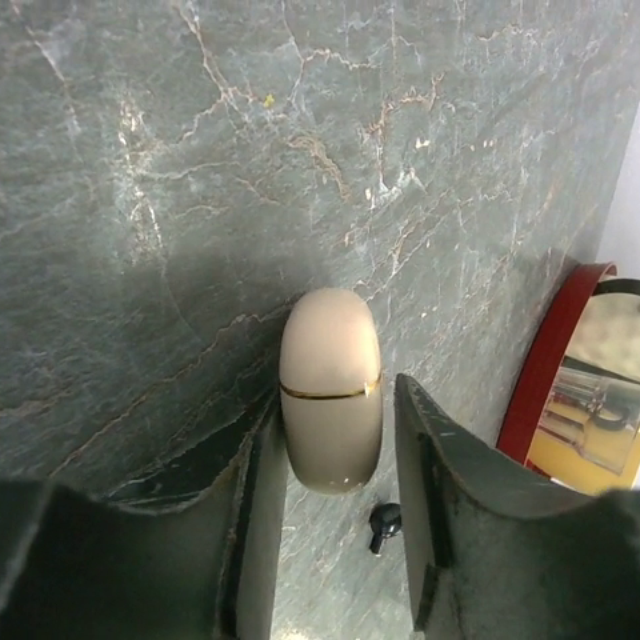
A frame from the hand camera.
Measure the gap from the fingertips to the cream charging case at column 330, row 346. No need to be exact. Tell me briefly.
Approximately 4 centimeters.
